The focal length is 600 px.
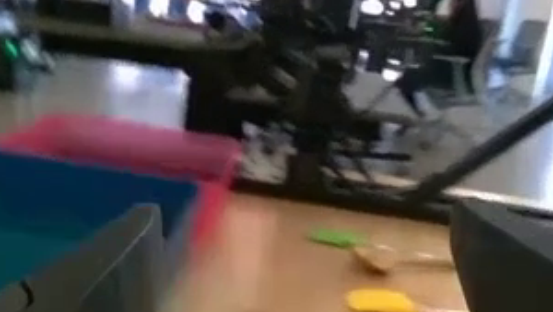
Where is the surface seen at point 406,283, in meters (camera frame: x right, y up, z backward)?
(0.125, -0.123, -0.596)

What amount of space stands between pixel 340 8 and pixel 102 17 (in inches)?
24.59

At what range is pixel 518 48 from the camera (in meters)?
4.800

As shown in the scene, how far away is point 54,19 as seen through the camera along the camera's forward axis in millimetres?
1119

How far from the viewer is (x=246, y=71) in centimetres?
62.4

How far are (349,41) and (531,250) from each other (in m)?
0.613

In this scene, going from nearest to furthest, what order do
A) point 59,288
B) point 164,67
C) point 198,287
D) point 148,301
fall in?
point 59,288 < point 148,301 < point 198,287 < point 164,67

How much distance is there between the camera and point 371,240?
68.3cm

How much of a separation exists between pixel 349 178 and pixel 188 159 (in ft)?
0.695

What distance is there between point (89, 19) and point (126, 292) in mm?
1127

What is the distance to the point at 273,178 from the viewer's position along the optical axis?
0.780 metres

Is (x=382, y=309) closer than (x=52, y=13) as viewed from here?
Yes

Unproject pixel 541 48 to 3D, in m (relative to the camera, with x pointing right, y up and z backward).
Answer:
(2.090, 0.852, -4.783)

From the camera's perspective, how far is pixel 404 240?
27.44 inches

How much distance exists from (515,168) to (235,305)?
0.512 meters

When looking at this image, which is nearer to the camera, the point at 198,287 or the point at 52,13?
the point at 198,287

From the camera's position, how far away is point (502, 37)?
4.798 m

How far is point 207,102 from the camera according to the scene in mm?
1114

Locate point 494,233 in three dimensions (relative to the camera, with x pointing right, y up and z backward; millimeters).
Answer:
(33, -12, -94)

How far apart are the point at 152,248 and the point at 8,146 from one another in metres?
0.615

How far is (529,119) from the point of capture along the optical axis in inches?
28.77

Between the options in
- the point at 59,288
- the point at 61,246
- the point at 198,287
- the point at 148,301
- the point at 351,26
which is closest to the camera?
the point at 59,288

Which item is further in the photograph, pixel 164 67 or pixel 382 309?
pixel 164 67
